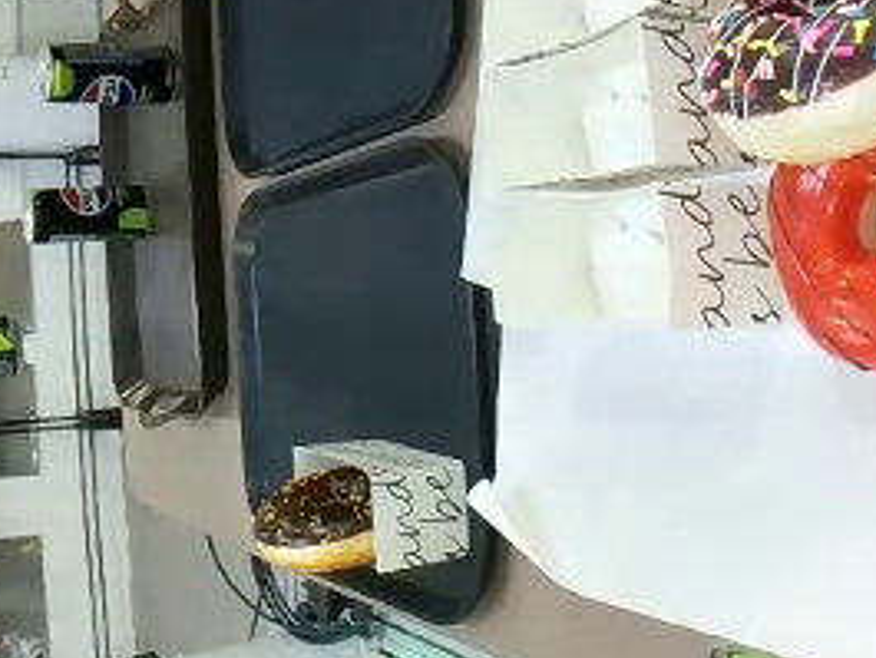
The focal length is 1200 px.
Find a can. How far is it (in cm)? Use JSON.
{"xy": [74, 209], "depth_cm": 108.0}
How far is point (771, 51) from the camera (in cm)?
31.7
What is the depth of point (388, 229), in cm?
69.3
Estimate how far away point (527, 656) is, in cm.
59.0
